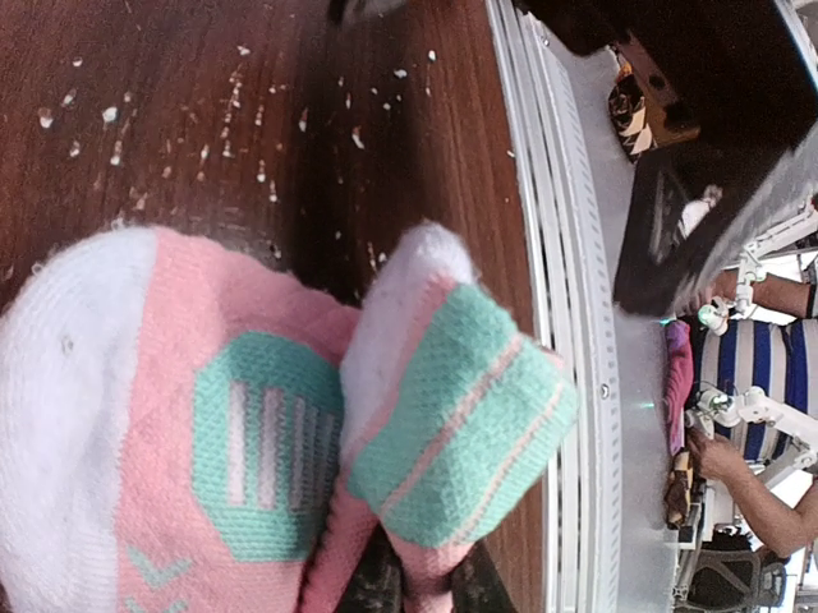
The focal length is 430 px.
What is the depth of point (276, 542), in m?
0.075
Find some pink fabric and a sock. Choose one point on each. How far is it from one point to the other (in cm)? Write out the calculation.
Pink fabric: pixel (211, 294), depth ≈ 7.9 cm
Sock: pixel (462, 409), depth ≈ 6.7 cm
Offset in the image plane ≈ 5.2 cm
Depth offset = 7.9 − 6.7 = 1.2 cm
Distance = √(offset in the image plane² + depth offset²) = √(5.2² + 1.2²) = 5.3 cm
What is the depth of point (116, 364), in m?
0.060
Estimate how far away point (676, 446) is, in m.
0.466
